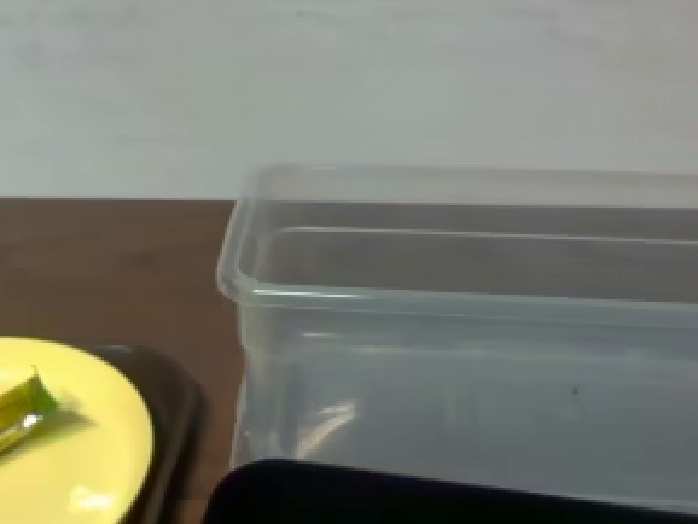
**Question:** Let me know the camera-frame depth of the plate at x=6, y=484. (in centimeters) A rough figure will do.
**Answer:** 32 cm

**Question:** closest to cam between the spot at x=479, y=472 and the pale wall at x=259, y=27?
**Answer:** The spot at x=479, y=472

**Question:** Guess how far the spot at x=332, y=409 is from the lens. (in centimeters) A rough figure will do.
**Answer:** 32 cm

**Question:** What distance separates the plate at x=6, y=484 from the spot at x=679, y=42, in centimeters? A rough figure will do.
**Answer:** 52 cm

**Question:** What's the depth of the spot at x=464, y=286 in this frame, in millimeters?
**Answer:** 416 mm

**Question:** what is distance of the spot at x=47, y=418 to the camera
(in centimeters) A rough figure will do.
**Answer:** 36 cm

